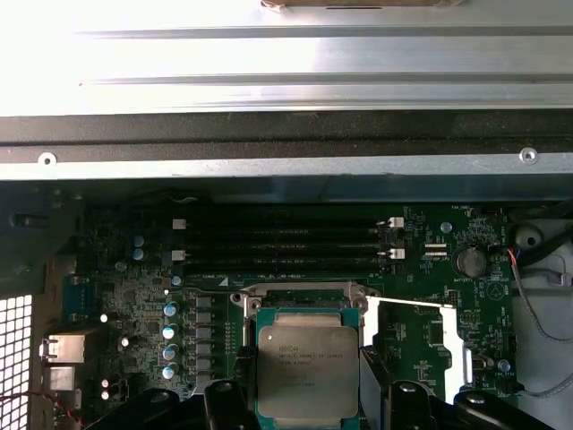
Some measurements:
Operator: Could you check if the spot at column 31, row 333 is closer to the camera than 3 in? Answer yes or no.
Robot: no
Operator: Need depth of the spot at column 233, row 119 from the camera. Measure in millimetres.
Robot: 100 mm
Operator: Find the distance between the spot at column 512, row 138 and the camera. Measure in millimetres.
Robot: 100 mm
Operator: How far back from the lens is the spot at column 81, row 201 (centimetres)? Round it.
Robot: 21 cm
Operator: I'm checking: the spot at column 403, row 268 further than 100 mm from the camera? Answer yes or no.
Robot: yes
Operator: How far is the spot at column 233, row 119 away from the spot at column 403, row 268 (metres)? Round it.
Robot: 0.19 m
